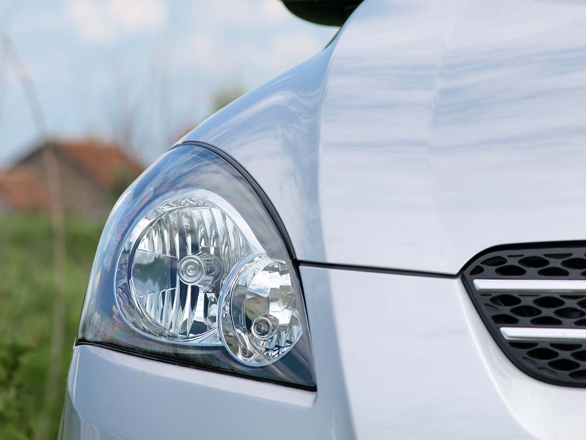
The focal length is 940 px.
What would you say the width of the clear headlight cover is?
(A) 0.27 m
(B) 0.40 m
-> (B)
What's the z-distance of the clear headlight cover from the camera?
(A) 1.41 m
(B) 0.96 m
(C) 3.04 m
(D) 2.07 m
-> (A)
